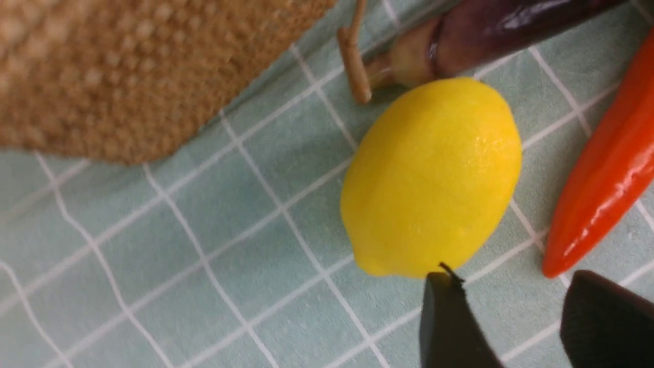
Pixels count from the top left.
Query: What does the yellow lemon measure across? Measure in centimetres. Tell me briefly.
Result: Around 6.0cm, I'd say.
Query: Ranking the yellow lemon and the carrot by distance from the camera, which comes out farther? Tell me briefly.
Result: That would be the carrot.
Query: What is the length of the yellow lemon at its widest or tallest, whichever is longer? Measure in centimetres. Tell me briefly.
Result: Probably 8.3cm.
Query: how far is the carrot at (607, 168) from the yellow lemon at (431, 178) in real life
Measure in centimetres. Tell me briefly.
Result: Close to 8.9cm.
